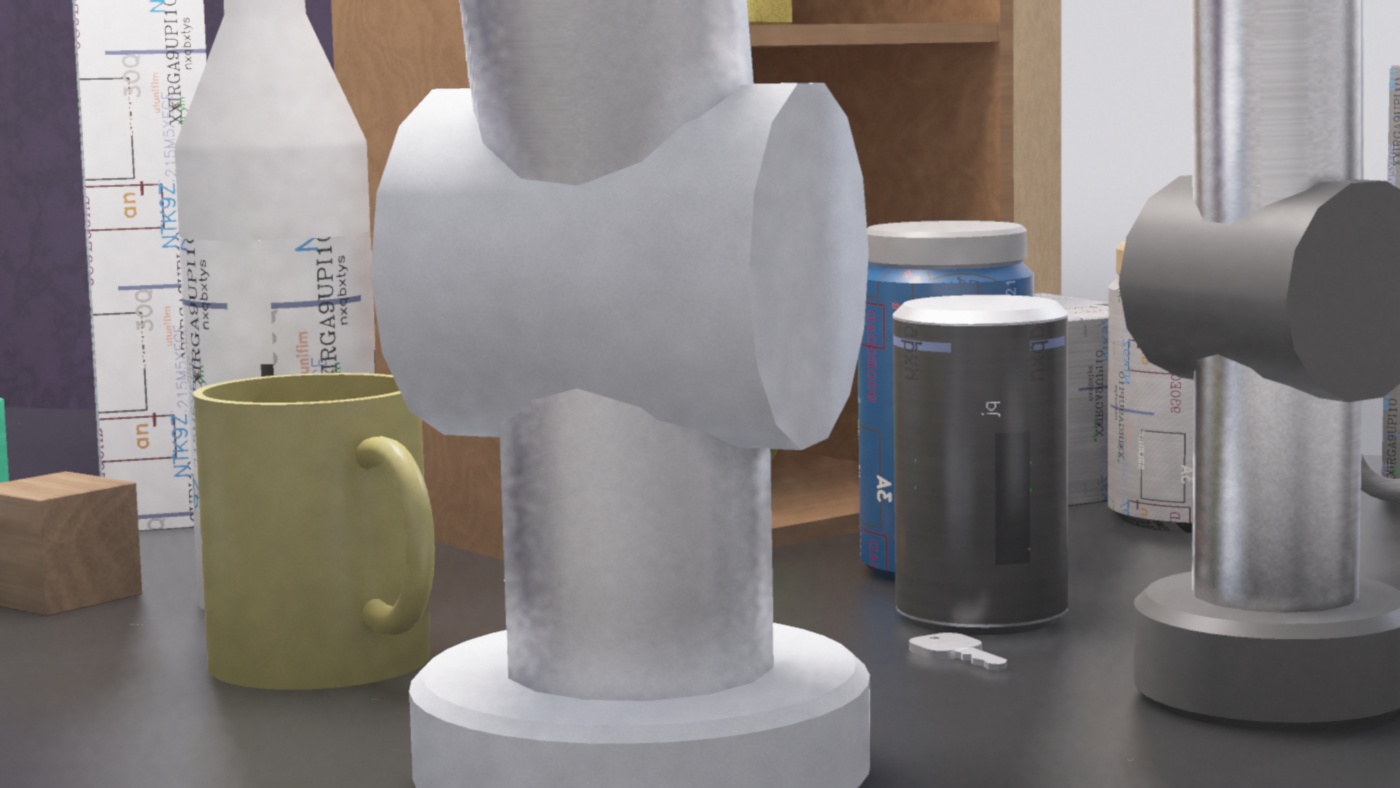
Distance (the mug near 313,531, the can near 981,463) ... 24.5 cm
3D dist the key near 955,649 to the cube near 68,542 ... 36.3 cm
farthest of the cube near 68,542 and the mug near 313,531 ... the cube
the can near 981,463 depth value ... 87.4 cm
